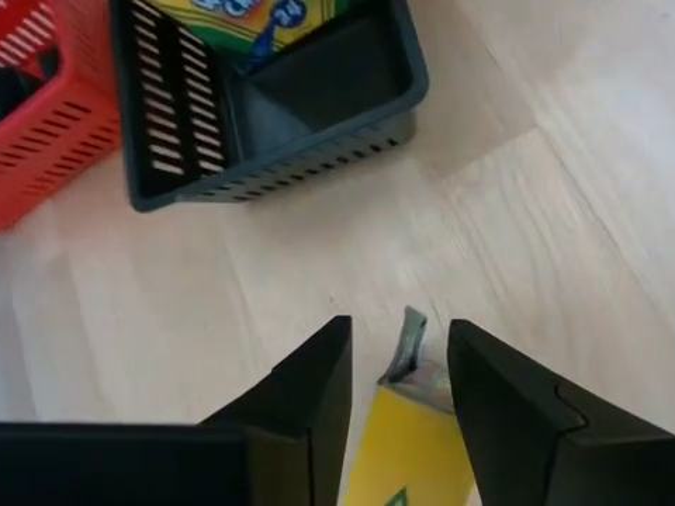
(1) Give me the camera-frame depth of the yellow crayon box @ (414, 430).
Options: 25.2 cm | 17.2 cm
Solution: 17.2 cm
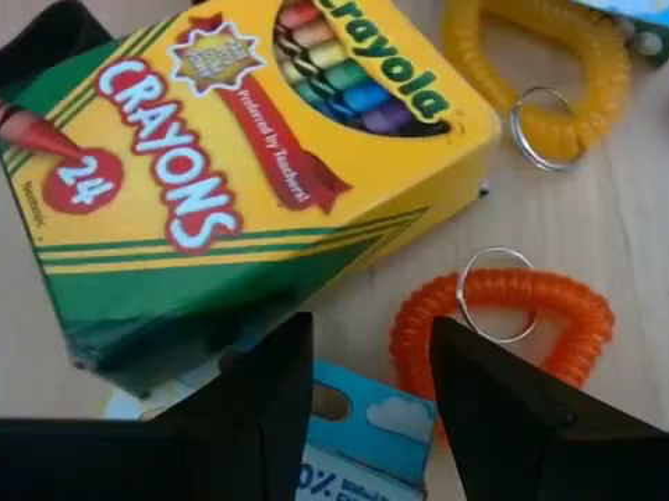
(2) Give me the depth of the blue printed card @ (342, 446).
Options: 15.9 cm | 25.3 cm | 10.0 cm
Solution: 10.0 cm
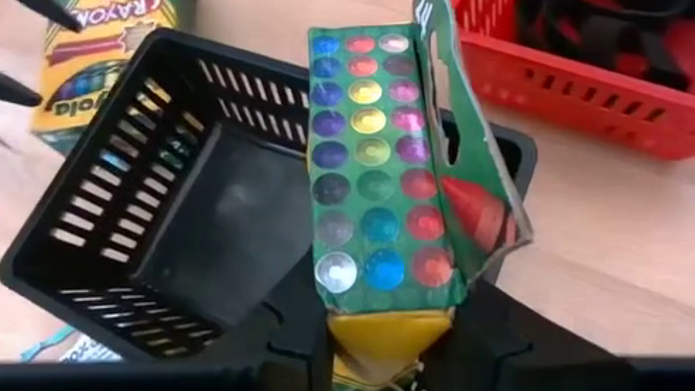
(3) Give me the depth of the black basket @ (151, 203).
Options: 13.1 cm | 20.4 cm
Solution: 20.4 cm
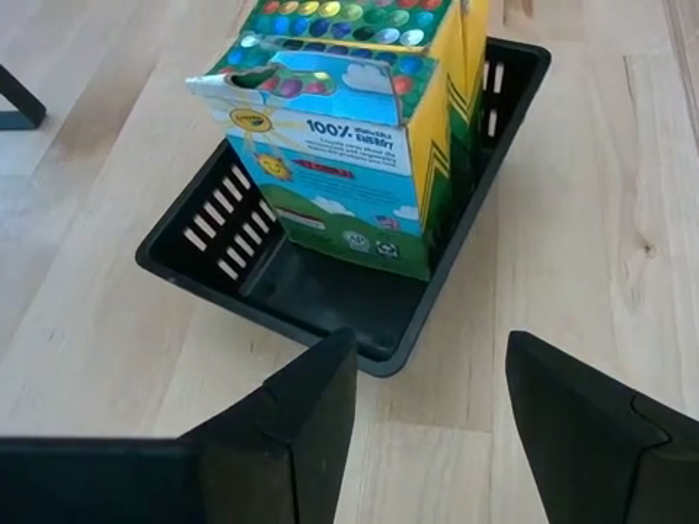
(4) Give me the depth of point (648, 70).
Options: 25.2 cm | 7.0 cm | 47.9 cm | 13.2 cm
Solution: 25.2 cm
